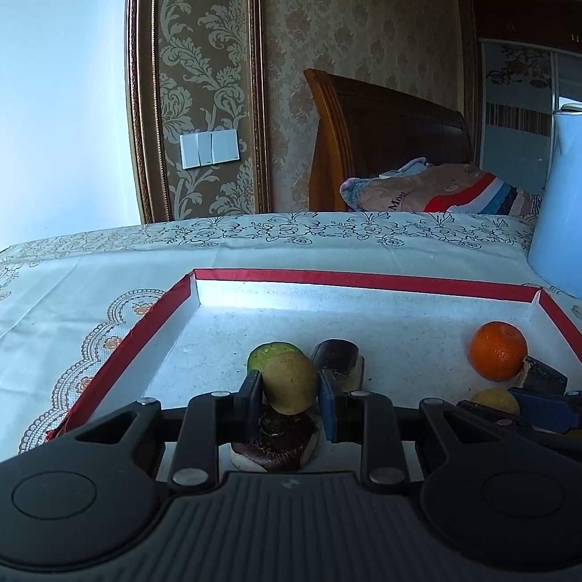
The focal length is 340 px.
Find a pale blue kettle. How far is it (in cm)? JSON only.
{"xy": [573, 247], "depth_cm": 28.7}
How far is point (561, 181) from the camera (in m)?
0.285
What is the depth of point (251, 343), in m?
0.247
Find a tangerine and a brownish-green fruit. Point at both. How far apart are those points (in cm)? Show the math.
Tangerine: pixel (498, 348), depth ≈ 18.5 cm
Brownish-green fruit: pixel (289, 374), depth ≈ 14.3 cm
Gap in the image plane ≈ 13.5 cm
Depth gap = 18.5 - 14.3 = 4.2 cm
Straight-line distance = √(gap in the image plane² + depth gap²) = √(13.5² + 4.2²) = 14.1 cm
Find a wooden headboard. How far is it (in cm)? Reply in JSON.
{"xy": [371, 128], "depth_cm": 117.8}
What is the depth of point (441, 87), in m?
1.793
